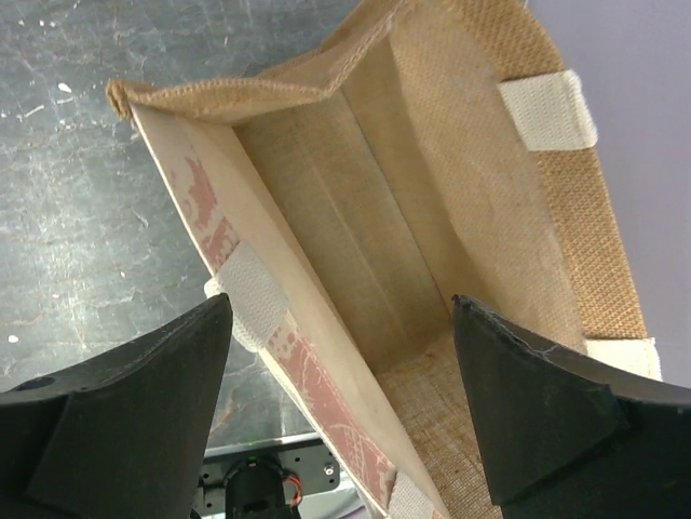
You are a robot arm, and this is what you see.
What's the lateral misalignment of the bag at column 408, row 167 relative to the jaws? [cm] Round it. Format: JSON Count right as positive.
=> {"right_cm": 7}
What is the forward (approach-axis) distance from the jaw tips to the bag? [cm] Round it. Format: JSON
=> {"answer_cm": 26}
